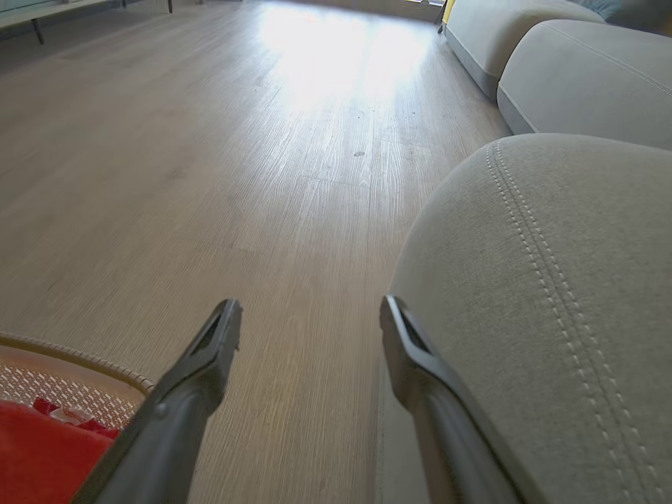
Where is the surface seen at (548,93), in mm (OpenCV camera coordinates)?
(567, -425, 959)

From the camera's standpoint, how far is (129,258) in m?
0.555

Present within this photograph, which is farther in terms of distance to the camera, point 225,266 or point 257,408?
point 225,266

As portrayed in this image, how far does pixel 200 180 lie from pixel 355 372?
527 mm

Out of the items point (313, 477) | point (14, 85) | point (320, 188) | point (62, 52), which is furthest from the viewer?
point (62, 52)

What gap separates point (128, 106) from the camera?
970mm

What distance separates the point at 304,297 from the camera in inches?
22.40

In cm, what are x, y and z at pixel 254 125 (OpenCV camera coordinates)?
(-23.5, -36.5, 98.2)

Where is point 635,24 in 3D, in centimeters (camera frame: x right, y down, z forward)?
(100.9, -76.7, 119.2)

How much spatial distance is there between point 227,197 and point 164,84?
71.6 cm

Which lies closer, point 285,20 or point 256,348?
point 256,348

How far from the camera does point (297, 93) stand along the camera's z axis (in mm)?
1217

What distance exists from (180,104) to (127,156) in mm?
340

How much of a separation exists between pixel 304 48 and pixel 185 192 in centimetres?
131.7

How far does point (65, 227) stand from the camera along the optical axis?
22.94 inches

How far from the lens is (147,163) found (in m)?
0.765

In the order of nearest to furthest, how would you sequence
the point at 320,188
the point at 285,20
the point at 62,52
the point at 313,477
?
the point at 313,477 → the point at 320,188 → the point at 62,52 → the point at 285,20

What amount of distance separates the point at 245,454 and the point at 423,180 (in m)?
0.728

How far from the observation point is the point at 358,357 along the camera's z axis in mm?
515

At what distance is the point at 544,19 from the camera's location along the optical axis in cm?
118.4

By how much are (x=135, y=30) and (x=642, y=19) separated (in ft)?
6.861

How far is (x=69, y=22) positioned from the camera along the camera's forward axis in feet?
5.275
